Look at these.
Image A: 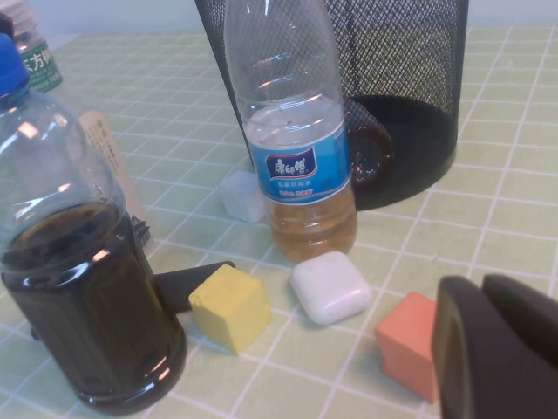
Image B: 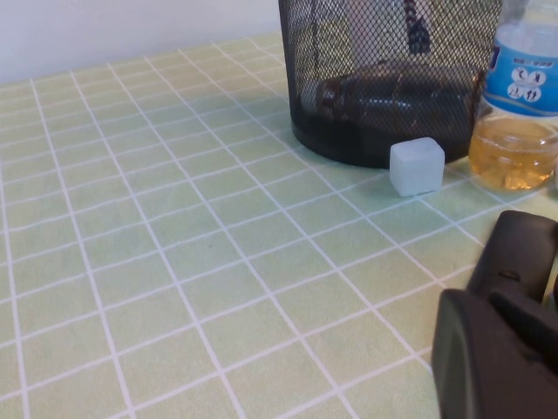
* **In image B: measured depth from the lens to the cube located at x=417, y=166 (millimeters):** 379
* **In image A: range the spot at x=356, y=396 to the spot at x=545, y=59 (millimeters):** 556
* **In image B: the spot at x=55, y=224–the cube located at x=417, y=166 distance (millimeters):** 270
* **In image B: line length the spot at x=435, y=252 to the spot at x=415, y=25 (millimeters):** 161
